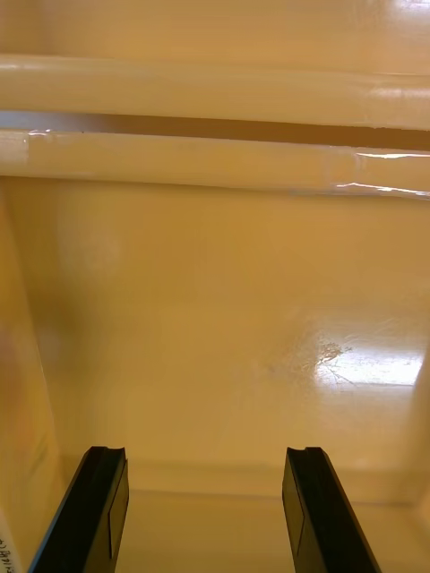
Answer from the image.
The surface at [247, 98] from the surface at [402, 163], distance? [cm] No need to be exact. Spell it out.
Five centimetres.
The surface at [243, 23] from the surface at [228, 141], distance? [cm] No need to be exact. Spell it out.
Eight centimetres.
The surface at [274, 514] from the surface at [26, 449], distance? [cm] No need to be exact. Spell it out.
Twenty centimetres.
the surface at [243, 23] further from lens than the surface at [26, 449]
Nope.
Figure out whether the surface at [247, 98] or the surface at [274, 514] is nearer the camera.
The surface at [247, 98].
